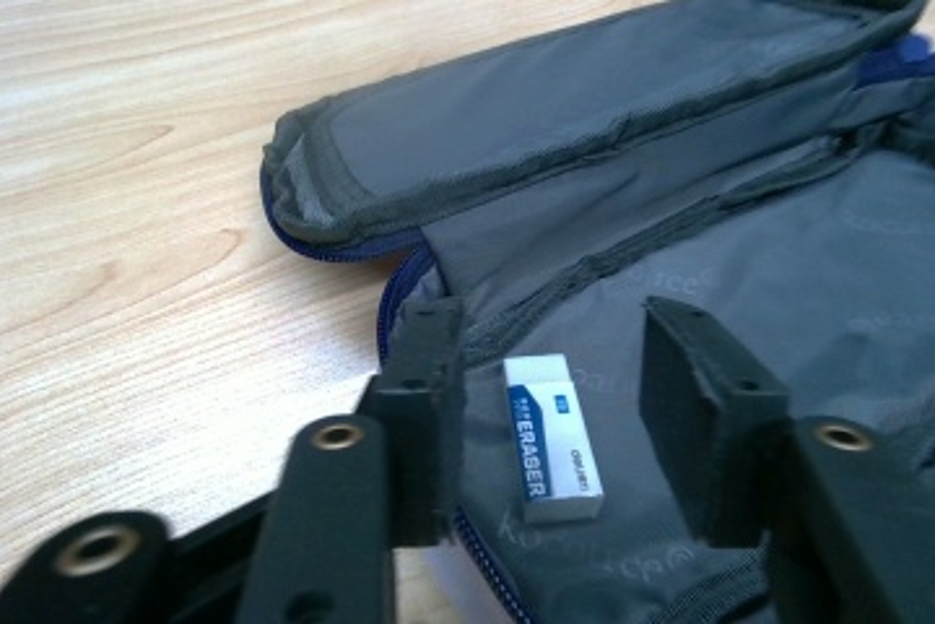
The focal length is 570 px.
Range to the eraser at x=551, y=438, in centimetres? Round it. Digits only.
14
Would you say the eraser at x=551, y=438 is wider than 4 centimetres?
No
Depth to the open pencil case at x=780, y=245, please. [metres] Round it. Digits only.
0.18
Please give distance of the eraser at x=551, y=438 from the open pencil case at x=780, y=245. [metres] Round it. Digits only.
0.11
